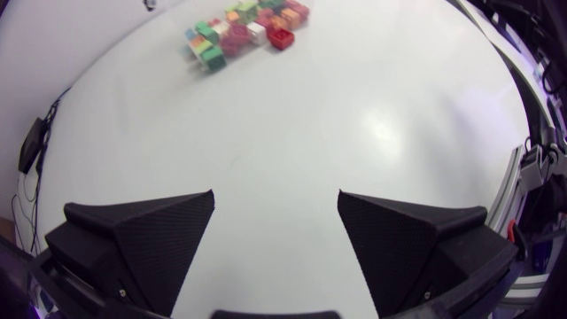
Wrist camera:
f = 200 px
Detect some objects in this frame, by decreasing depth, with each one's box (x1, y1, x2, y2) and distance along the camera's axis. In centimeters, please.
- red toy block: [291, 5, 310, 22]; 32.1 cm
- orange toy block: [281, 8, 301, 29]; 32.0 cm
- white toy block: [247, 22, 268, 45]; 31.7 cm
- red toy block: [268, 28, 294, 51]; 31.5 cm
- orange toy block: [271, 16, 289, 30]; 31.3 cm
- green toy block: [201, 46, 226, 72]; 30.0 cm
- red toy block: [219, 38, 240, 57]; 29.8 cm
- red toy block: [228, 24, 251, 46]; 28.5 cm
- red toy block: [258, 8, 274, 19]; 27.8 cm
- green toy block: [192, 40, 214, 56]; 27.5 cm
- green toy block: [237, 2, 258, 24]; 25.6 cm
- white toy block: [212, 21, 230, 38]; 25.6 cm
- orange toy block: [226, 12, 239, 23]; 24.6 cm
- green toy block: [198, 26, 219, 44]; 24.5 cm

